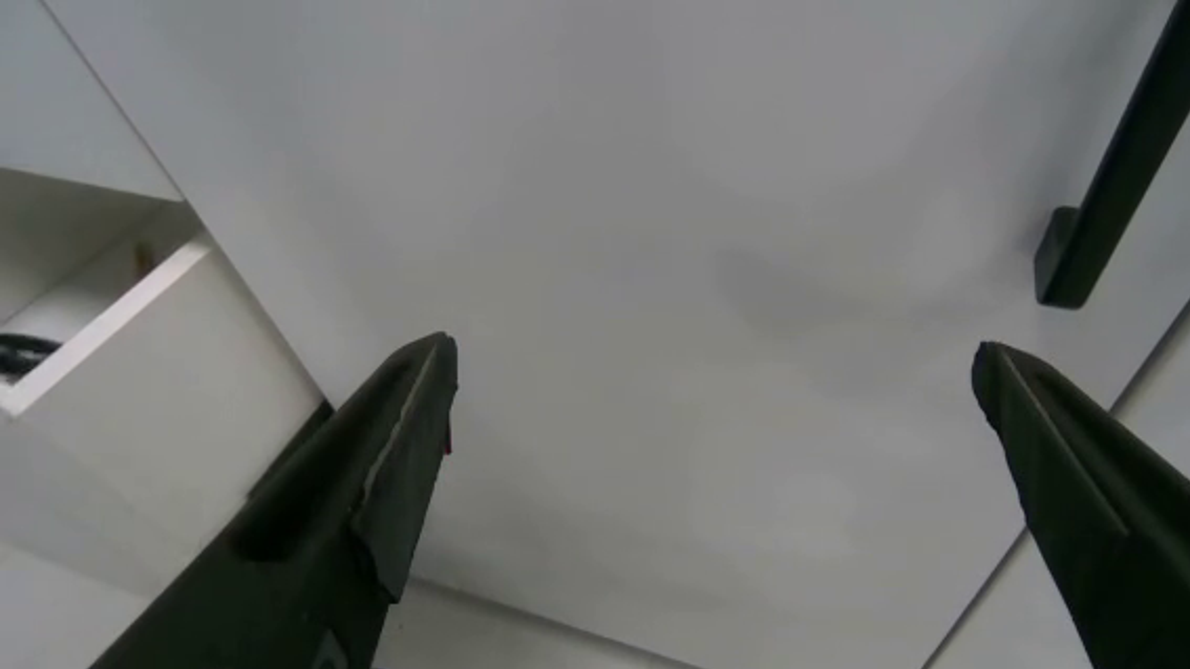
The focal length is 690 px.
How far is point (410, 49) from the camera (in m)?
0.230
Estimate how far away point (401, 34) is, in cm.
22.7
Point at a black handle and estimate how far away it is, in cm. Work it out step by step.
Pixel: (1136, 145)
Opposite edges: (1112, 134), (1162, 161)
Size in pixels = √((1162 − 1112)² + (161 − 134)²) = 57 px
Real size ≈ 1.3 cm
Distance = focal length × real size ÷ size in pixels = 690 × 1.3 ÷ 57 = 15.7 cm
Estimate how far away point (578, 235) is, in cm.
26.8
